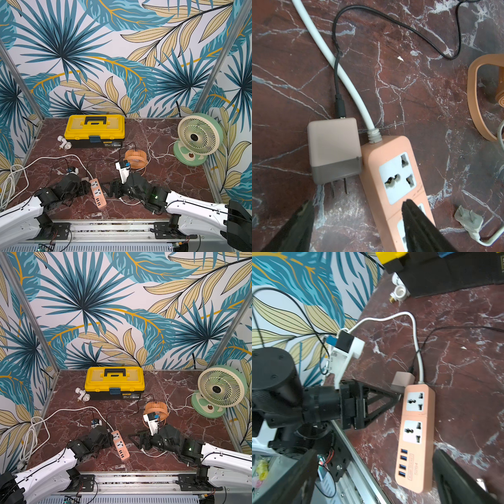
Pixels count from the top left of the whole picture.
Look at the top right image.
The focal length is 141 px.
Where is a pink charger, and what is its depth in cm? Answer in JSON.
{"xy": [334, 150], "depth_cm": 11.2}
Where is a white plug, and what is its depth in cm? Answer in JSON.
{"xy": [468, 220], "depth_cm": 18.2}
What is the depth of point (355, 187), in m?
0.143
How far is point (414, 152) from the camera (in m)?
0.176
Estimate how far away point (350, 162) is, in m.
0.116
